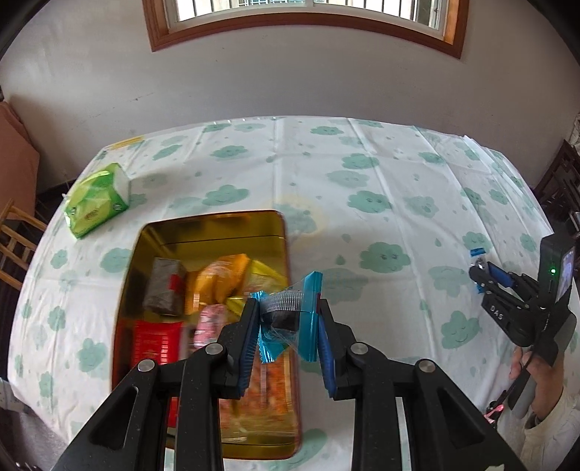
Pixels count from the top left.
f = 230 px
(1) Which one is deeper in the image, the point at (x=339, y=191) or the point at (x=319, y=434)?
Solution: point at (x=339, y=191)
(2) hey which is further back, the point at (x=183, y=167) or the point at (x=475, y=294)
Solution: point at (x=183, y=167)
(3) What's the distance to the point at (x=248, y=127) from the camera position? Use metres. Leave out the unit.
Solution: 0.462
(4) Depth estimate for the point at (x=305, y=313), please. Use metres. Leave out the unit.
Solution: 0.108
